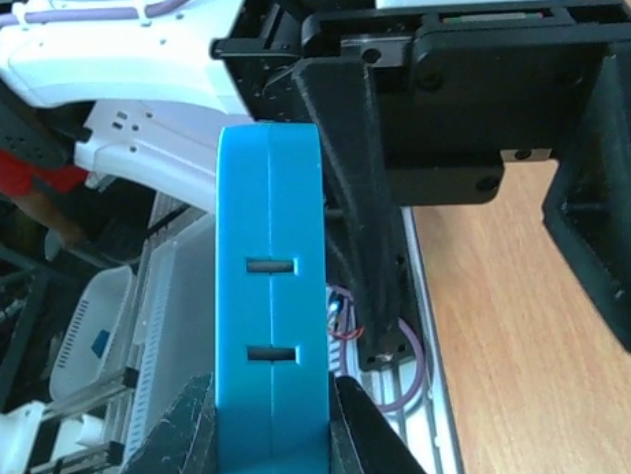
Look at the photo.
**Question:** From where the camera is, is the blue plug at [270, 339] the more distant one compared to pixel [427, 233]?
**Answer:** No.

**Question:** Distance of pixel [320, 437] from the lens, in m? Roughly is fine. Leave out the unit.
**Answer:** 0.08

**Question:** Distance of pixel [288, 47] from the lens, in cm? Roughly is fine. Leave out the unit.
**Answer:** 26

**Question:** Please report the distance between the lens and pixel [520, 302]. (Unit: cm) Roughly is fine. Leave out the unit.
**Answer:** 47

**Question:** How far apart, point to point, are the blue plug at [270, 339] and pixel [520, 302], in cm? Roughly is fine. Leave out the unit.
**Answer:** 43

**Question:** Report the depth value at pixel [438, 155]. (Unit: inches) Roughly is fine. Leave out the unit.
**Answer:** 8

